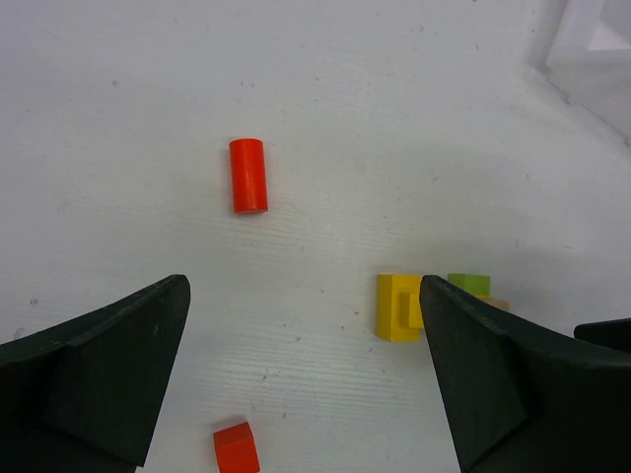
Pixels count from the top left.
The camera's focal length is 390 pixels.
(1) The red cube closer than 200 millimetres to the fingertips?
a: No
b: Yes
Solution: b
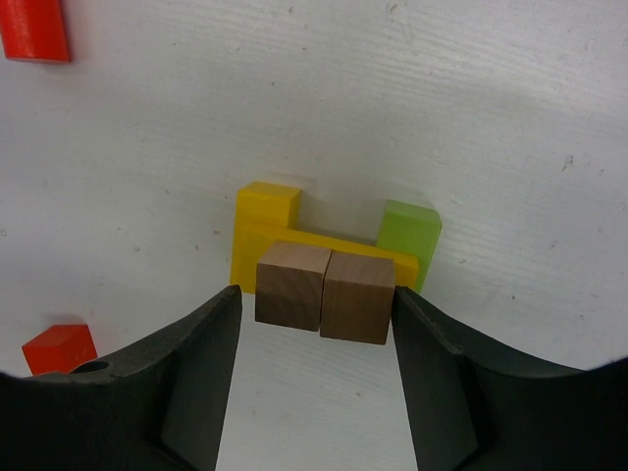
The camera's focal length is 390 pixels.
(2) The yellow wooden block at (265, 221) closer than 20 millimetres to the fingertips?
a: No
b: Yes
Solution: a
